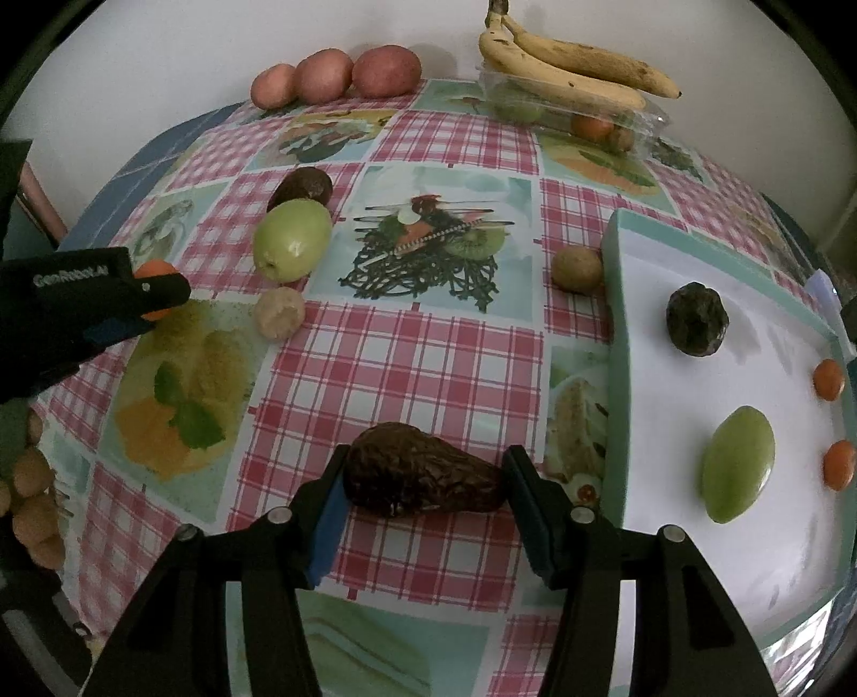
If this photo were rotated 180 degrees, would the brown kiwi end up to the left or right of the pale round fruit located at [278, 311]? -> Left
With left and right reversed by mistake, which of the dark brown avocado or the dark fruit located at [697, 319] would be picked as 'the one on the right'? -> The dark brown avocado
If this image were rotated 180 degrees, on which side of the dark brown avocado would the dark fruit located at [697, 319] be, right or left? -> Left
